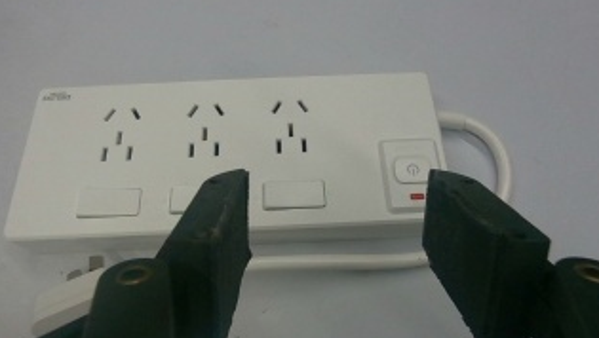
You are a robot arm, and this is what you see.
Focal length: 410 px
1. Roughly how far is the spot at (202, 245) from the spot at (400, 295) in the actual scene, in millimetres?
Estimated: 152 millimetres.
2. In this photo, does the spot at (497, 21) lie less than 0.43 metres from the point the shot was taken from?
Yes.
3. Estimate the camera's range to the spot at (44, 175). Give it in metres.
It's 0.203 metres away.
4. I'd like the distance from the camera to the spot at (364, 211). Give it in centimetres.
Roughly 19.4 centimetres from the viewpoint.
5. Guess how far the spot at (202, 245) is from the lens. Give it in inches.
Around 2.9 inches.
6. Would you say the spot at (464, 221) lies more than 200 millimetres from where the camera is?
No.
